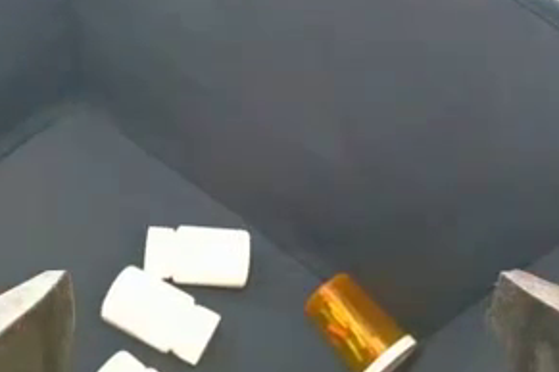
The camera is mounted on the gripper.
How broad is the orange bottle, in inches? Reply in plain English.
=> The real width of the orange bottle is roughly 1.7 inches.
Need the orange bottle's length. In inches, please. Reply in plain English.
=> Based on the photo, the length of the orange bottle is estimated at 2.9 inches.
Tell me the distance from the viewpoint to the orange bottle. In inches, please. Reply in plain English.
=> The distance between the lens and the orange bottle is 16.3 inches.
